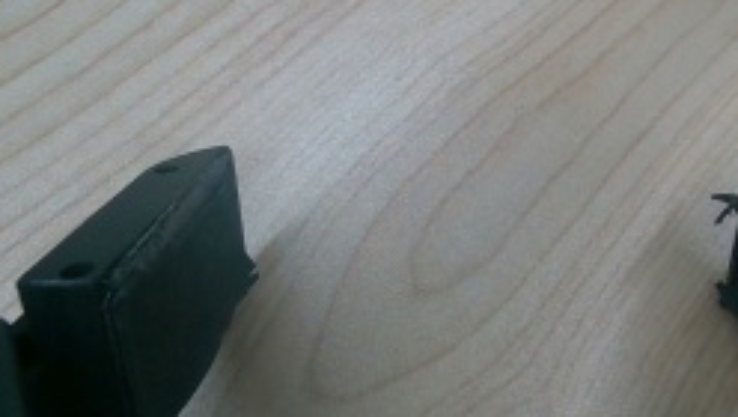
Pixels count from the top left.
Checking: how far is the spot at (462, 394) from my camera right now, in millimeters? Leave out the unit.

94

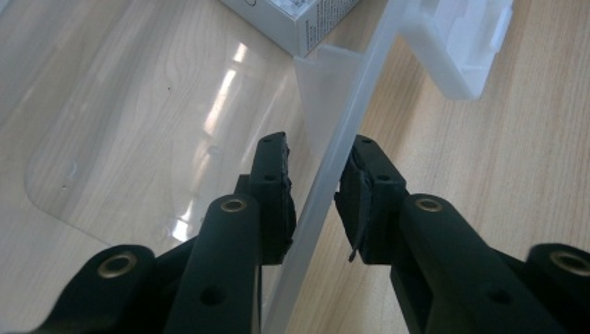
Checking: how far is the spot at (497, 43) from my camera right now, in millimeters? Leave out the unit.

122

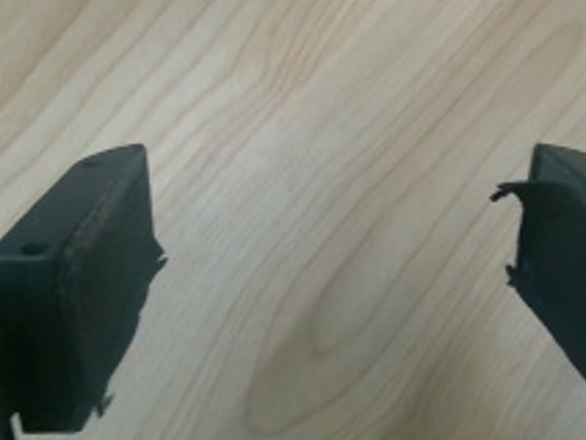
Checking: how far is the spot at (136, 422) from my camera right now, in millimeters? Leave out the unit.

134

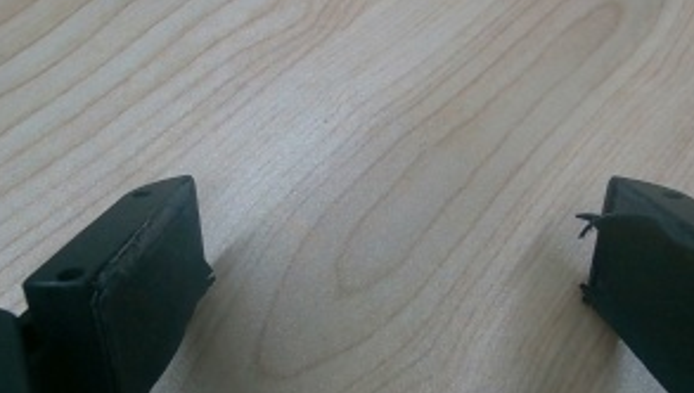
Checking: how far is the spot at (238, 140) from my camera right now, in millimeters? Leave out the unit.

117

